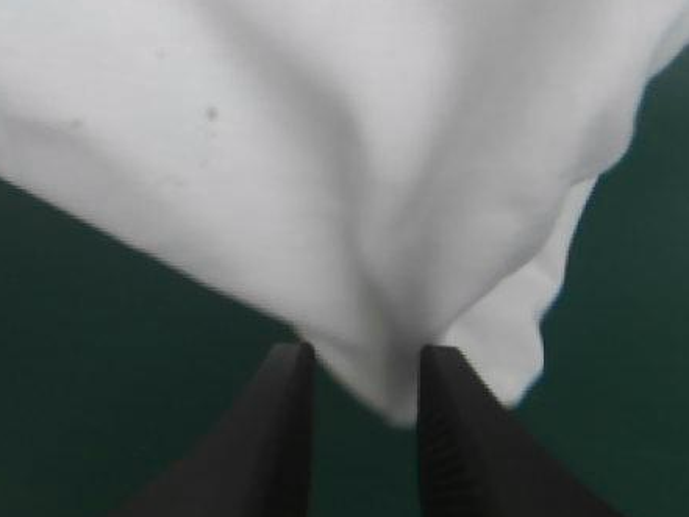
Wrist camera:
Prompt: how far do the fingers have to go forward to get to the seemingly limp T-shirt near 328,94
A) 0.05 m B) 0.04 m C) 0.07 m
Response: A)

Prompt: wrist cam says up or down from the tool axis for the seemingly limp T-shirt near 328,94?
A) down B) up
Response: B)

